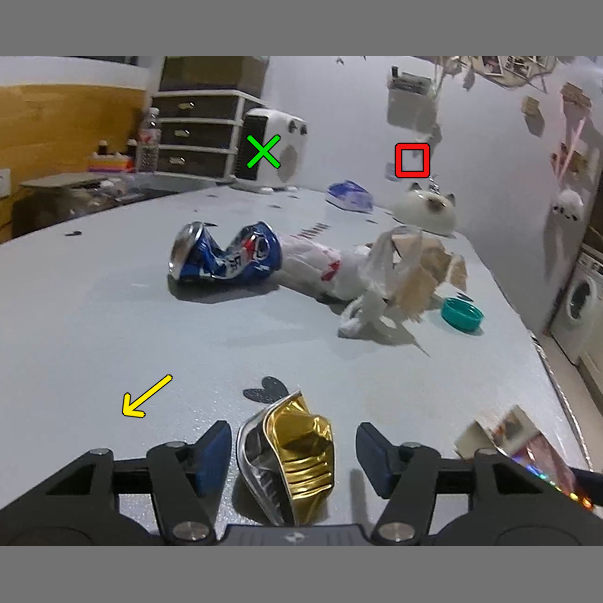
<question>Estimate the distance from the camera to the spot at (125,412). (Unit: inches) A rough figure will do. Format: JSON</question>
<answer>{"answer_in": 7}</answer>
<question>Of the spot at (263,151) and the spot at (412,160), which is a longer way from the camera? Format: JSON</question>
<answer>{"answer": "spot at (412,160)"}</answer>
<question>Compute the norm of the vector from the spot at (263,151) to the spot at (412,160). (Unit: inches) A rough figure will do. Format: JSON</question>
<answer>{"answer_in": 19}</answer>
